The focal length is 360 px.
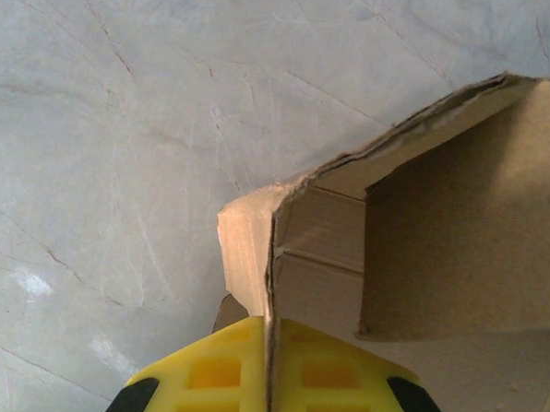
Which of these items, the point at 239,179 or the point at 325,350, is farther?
the point at 239,179

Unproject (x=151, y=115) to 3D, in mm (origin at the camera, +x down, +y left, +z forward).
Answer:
(-46, 63, 183)

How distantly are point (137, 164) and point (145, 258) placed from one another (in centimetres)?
4.9

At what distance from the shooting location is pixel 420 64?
0.659 ft

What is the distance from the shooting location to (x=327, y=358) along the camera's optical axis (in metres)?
0.072

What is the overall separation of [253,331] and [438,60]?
18.9 centimetres

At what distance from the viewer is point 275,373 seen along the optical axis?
0.065 metres

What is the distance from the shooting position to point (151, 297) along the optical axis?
0.191 metres

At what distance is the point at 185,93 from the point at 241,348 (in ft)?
0.479

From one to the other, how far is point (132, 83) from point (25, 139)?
0.195 feet

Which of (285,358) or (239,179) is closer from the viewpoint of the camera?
(285,358)

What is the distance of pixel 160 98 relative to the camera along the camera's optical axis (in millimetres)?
183

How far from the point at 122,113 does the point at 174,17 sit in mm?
55

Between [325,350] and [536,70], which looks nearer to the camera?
[325,350]

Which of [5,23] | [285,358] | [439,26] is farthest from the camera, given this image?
[439,26]

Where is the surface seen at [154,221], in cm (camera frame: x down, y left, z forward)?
(0.8, 6.3, 18.8)

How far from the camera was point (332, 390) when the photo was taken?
6.2 centimetres

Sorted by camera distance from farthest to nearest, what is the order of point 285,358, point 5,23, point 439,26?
point 439,26 > point 5,23 > point 285,358

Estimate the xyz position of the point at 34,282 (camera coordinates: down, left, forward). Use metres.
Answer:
(0.039, 0.123, 0.182)

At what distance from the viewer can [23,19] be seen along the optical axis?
0.171 m

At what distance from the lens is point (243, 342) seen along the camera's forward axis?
0.078 m

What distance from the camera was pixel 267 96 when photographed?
191mm

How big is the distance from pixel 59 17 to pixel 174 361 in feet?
0.599
